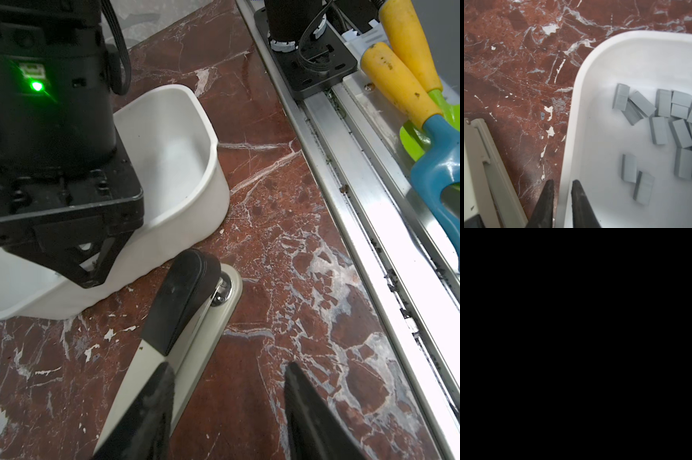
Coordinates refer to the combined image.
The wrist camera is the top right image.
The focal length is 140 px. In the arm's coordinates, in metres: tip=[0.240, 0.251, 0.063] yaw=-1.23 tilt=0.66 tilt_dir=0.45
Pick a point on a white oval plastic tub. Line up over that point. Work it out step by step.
White oval plastic tub: at (573, 112)
Where the gripper would land: (559, 186)
Gap right in the picture: about 0.011 m
Gap up in the picture: about 0.047 m
Picture right, in the arm's axes = (cos(yaw), sin(yaw)) = (cos(-1.23), sin(-1.23)) = (0.334, -0.942)
Picture up, in the arm's axes = (-sin(yaw), cos(yaw)) = (0.942, 0.334)
Move = gap right * picture right + gap up * picture up = 0.011 * (0.334, -0.942) + 0.047 * (0.942, 0.334) = (0.048, 0.005) m
Target = tip + move = (0.240, 0.251) + (0.048, 0.005) = (0.288, 0.256) m
Length of the move = sqrt(0.048^2 + 0.005^2) = 0.048 m
Lined up before moving (within 0.02 m)? 0.048 >= 0.02, so no
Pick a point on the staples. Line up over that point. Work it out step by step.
Staples: at (658, 130)
Where the gripper would land: (559, 186)
Gap right in the picture: about 0.101 m
Gap up in the picture: about 0.036 m
Picture right, in the arm's axes = (cos(yaw), sin(yaw)) = (cos(-1.23), sin(-1.23)) = (0.334, -0.942)
Picture up, in the arm's axes = (-sin(yaw), cos(yaw)) = (0.942, 0.334)
Move = gap right * picture right + gap up * picture up = 0.101 * (0.334, -0.942) + 0.036 * (0.942, 0.334) = (0.068, -0.083) m
Target = tip + move = (0.240, 0.251) + (0.068, -0.083) = (0.308, 0.168) m
Length of the move = sqrt(0.068^2 + (-0.083)^2) = 0.107 m
Lined up before moving (within 0.02 m)? 0.107 >= 0.02, so no
